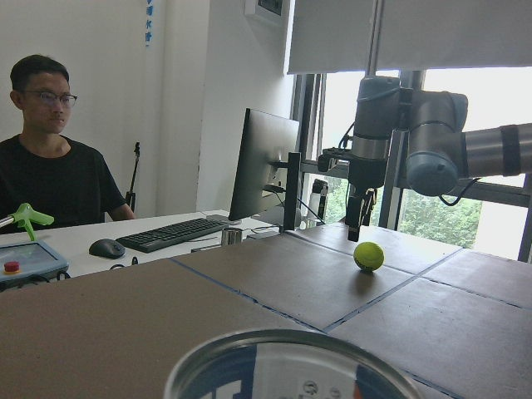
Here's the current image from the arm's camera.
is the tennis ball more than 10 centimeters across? no
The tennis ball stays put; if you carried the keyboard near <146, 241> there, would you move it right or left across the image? right
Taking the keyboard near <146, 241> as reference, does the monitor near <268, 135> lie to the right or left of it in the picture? right
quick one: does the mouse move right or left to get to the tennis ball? right
